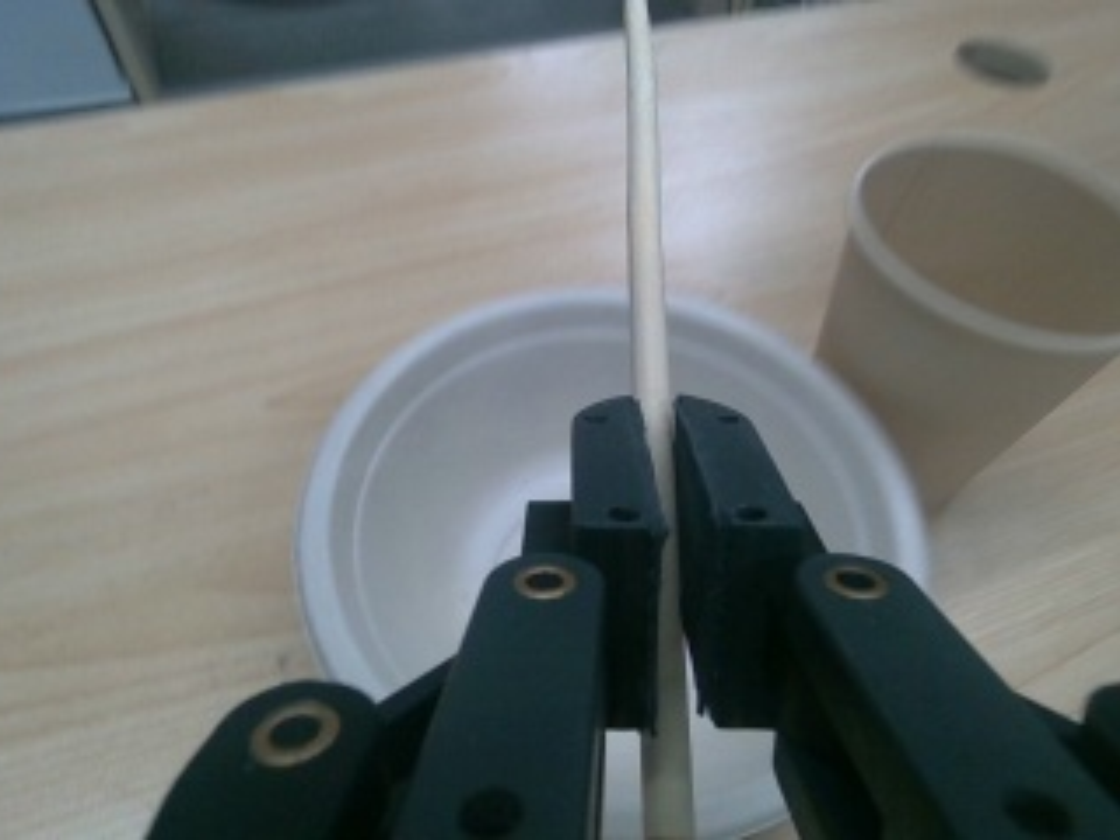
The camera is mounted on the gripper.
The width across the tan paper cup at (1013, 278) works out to 0.079m.
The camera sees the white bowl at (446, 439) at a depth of 0.193m.
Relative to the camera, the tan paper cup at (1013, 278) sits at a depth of 0.209m.
